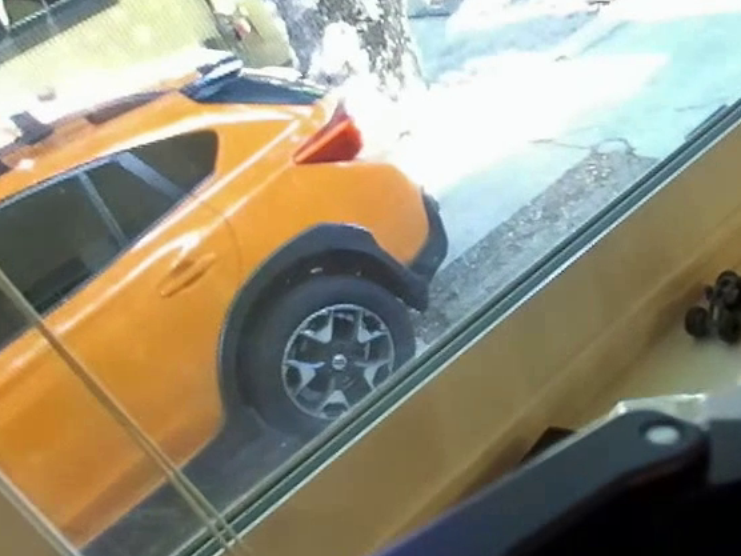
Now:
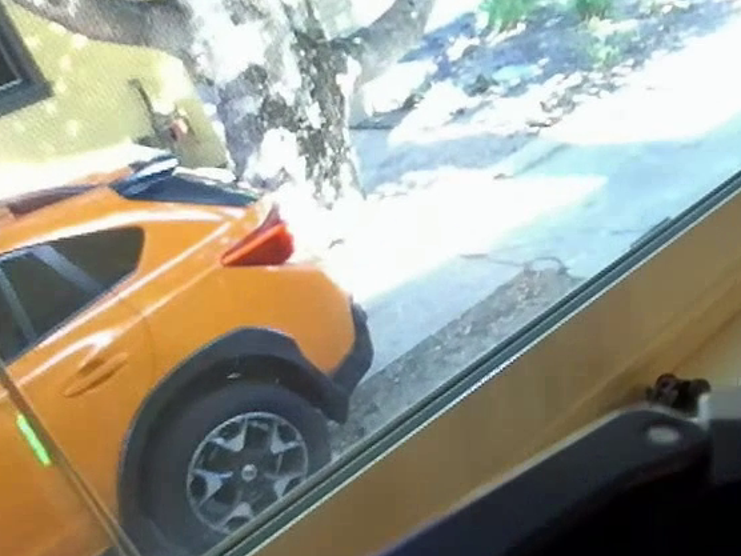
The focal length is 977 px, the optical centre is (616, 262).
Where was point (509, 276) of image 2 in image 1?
[577, 159]
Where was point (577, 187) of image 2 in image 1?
[640, 65]
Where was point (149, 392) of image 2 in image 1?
[239, 290]
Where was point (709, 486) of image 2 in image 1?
on the gripper
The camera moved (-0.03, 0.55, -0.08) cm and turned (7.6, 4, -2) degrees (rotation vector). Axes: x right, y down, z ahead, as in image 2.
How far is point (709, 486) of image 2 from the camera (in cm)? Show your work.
Match in image 1: it moves with the camera, so can't triangulate
Depth ≈ 12.1 cm
